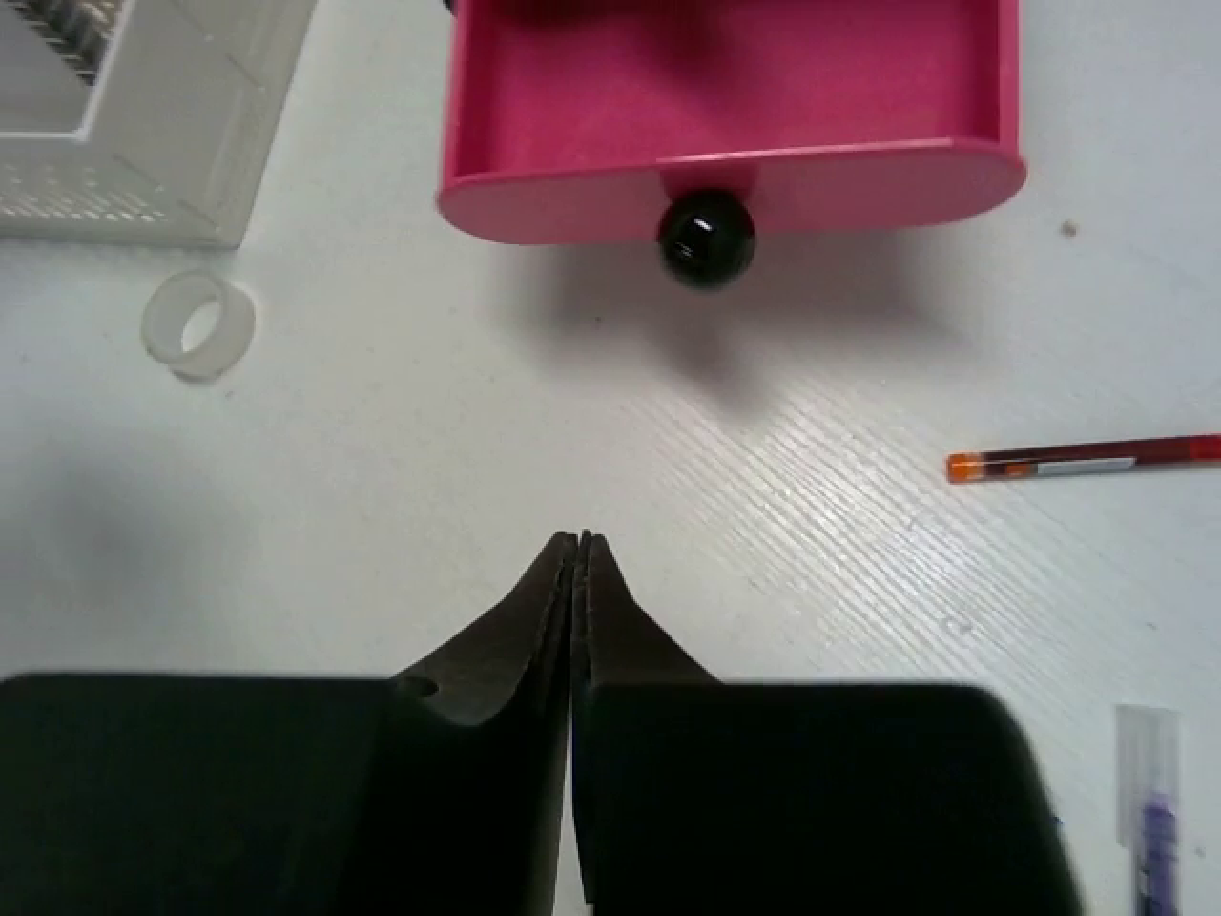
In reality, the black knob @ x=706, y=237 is 3 centimeters wide.
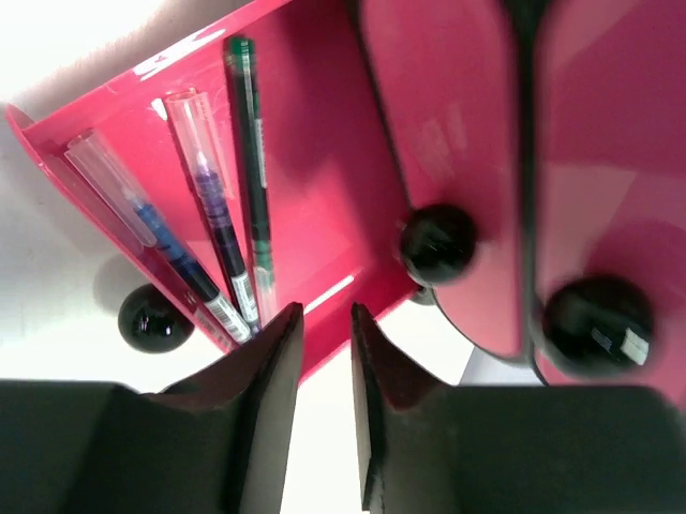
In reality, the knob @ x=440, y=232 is 3 centimeters wide.
